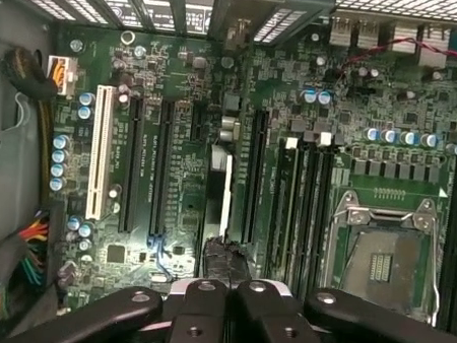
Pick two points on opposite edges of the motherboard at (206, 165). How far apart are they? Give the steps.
Physical size ≈ 27.2 cm
Endpoints: (52, 160), (454, 175)
Size in pixels = √((454 - 52)² + (175 - 160)²) = 402 px
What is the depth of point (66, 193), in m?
0.26
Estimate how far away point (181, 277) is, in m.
0.27
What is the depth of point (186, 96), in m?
0.27
